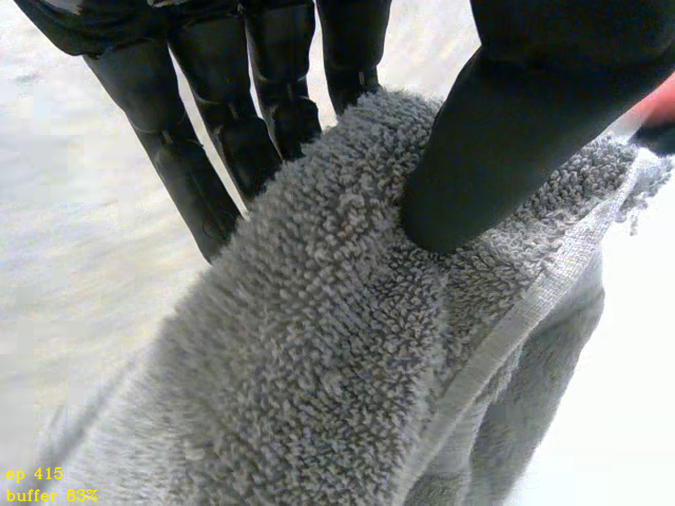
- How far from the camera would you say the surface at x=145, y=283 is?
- 54.9 centimetres.
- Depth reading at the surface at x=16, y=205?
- 48.8 centimetres.
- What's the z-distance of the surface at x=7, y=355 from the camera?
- 48.2 centimetres.
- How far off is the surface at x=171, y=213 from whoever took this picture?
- 56.5 centimetres.
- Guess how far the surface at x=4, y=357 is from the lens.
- 48.0 centimetres.
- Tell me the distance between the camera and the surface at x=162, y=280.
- 55.8 centimetres.
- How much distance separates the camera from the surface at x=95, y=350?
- 52.1 centimetres.
